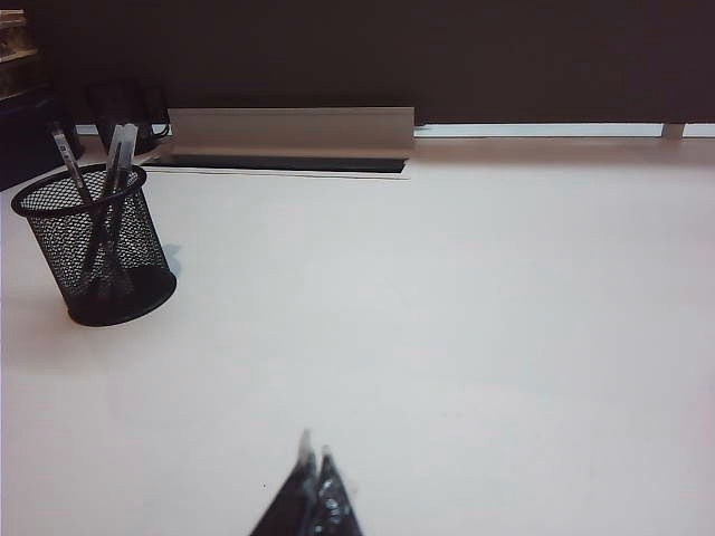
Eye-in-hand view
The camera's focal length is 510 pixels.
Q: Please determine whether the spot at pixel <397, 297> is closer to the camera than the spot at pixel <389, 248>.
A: Yes
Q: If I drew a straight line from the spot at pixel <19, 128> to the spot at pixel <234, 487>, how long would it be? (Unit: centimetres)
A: 63.7 cm
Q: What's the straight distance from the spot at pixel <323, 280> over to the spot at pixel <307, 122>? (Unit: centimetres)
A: 35.6 cm
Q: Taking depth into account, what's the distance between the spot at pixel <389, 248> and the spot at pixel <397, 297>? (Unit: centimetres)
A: 7.8 cm
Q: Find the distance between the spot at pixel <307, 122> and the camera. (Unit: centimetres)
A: 70.2 cm
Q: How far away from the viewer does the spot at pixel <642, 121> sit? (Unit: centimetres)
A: 63.1 cm
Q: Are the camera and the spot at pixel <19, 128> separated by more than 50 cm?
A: Yes
